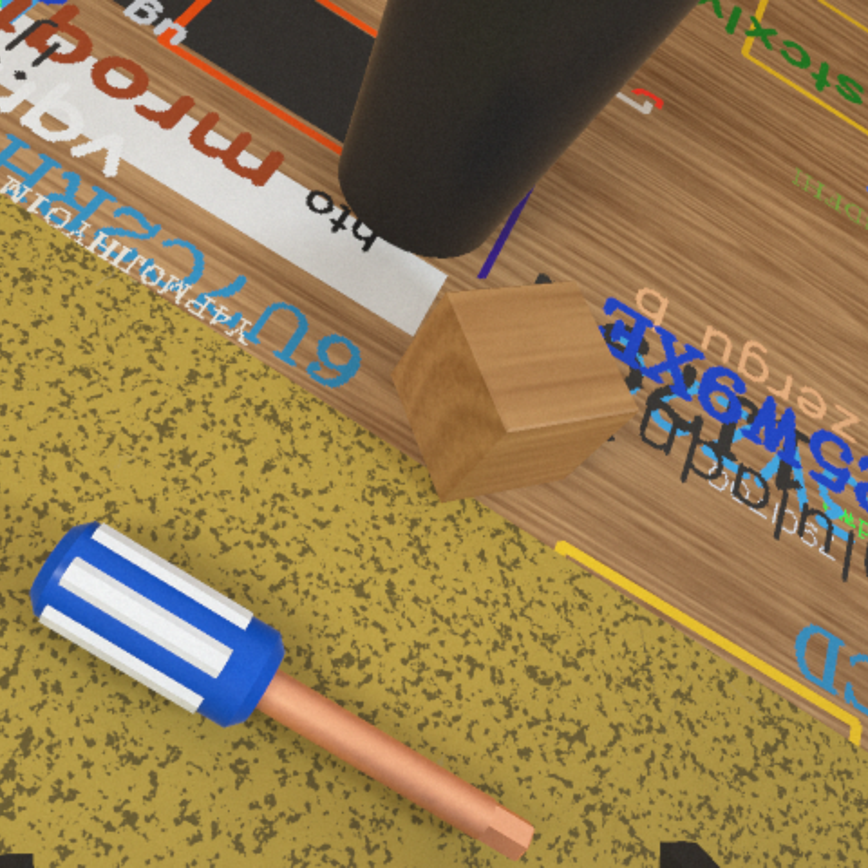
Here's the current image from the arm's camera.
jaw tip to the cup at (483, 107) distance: 18.8 cm
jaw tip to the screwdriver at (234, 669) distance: 8.3 cm
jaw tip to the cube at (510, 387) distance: 13.8 cm
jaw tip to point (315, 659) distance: 11.1 cm
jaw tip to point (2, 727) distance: 10.7 cm
